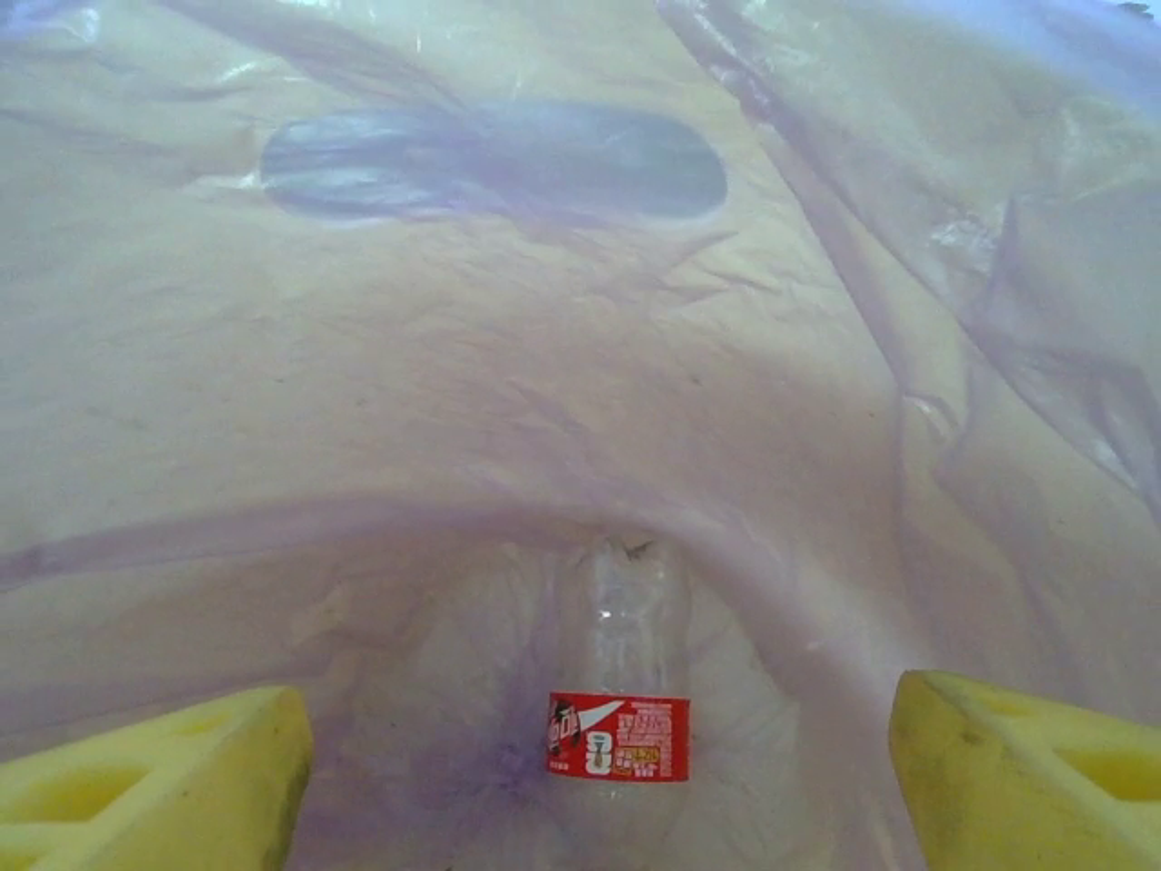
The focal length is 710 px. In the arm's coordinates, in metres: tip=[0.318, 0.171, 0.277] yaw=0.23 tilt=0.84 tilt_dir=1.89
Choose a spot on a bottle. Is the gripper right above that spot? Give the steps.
Bottle: pixel (643, 799)
Where the gripper would land: (646, 726)
Error right in the image ≈ -0.002 m
Error up in the image ≈ -0.026 m
Image right, in the arm's axes = (cos(yaw), sin(yaw)) = (cos(0.23), sin(0.23)) = (0.974, 0.228)
Image up, in the arm's axes = (-sin(yaw), cos(yaw)) = (-0.228, 0.974)
Move = error right × image right + error up × image up = -0.002 × (0.974, 0.228) + (-0.026) × (-0.228, 0.974) = (0.004, -0.026) m
New position = tip + move = (0.318, 0.171) + (0.004, -0.026) = (0.322, 0.145) m
Distance to move = √(0.004² + (-0.026)²) = 0.026 m
Lined up (within 0.02 m)? 0.026 ≥ 0.02, so no
